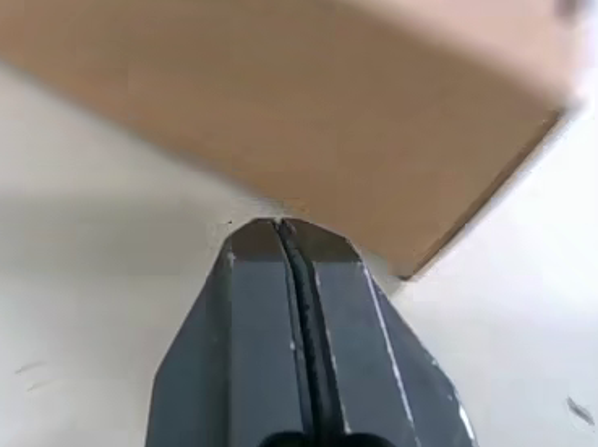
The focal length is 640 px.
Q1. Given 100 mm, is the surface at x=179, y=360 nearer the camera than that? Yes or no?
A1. yes

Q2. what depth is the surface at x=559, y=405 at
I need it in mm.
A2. 145 mm

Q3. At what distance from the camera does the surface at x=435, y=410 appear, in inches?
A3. 2.5 in

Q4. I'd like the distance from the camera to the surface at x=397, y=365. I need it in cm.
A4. 6.5 cm

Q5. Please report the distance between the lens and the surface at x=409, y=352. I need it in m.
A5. 0.067 m

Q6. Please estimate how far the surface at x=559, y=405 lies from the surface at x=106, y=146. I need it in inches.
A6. 4.5 in

